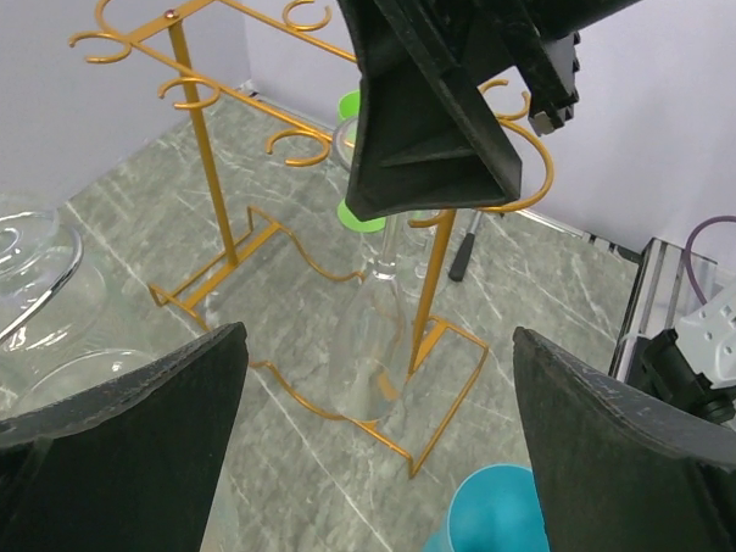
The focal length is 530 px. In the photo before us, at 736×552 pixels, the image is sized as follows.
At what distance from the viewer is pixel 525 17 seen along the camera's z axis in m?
0.15

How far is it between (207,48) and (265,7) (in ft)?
0.35

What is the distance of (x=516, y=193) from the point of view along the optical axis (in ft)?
0.57

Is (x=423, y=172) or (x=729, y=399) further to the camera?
(x=729, y=399)

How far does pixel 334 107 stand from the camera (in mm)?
882

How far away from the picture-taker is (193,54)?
0.79 metres

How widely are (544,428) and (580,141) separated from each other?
67.3 centimetres

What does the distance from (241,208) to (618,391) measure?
26.54 inches

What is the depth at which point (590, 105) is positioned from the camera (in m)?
0.66

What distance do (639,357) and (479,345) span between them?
19.2 centimetres

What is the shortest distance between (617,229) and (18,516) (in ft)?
2.69

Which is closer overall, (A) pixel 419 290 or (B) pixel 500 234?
(A) pixel 419 290

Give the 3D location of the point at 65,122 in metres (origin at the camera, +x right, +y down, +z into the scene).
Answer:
(-0.370, -0.188, 0.663)

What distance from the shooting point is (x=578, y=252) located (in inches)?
28.14

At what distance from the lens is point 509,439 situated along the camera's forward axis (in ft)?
1.78

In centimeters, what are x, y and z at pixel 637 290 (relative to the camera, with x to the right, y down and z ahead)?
(36.8, 2.0, 69.3)

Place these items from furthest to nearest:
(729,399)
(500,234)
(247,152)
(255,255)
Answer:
(247,152)
(500,234)
(255,255)
(729,399)

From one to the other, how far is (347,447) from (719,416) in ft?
1.12

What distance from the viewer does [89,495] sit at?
0.254 ft

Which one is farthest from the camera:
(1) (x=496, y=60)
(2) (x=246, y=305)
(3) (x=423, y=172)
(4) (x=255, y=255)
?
(4) (x=255, y=255)

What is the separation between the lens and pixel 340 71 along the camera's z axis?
2.707ft

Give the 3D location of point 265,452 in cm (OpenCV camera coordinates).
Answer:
(-10.0, 17.3, 52.0)

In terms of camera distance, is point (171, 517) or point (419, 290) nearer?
point (171, 517)
